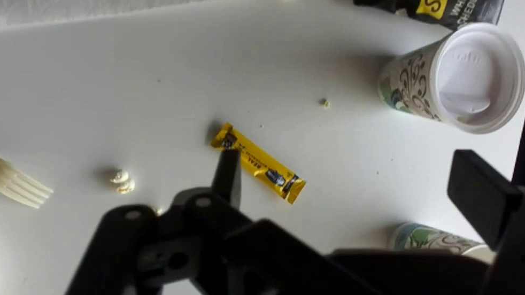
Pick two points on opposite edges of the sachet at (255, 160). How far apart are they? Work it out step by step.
Actual size ≈ 10.9 cm
Edges: (217, 132), (299, 193)
Size in pixels = √((299 - 217)² + (193 - 132)²) = 102 px
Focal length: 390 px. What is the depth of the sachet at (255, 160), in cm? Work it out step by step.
Distance from the camera = focal length · actual size / size in pixels = 390 · 10.9 / 102 = 41.7 cm
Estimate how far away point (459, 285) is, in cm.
8.6
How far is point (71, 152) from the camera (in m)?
0.373
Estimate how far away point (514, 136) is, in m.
0.489
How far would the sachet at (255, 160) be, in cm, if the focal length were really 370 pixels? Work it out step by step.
Distance from the camera = focal length · actual size / size in pixels = 370 · 10.9 / 102 = 39.5 cm
